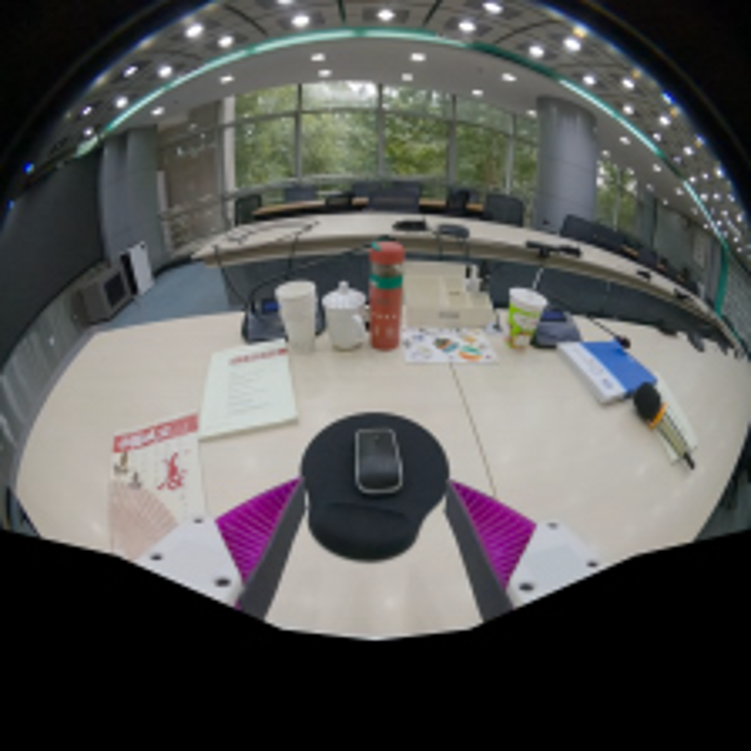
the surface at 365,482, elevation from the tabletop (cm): 2
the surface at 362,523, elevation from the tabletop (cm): 2
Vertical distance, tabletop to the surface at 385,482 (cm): 2
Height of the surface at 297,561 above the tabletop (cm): 0
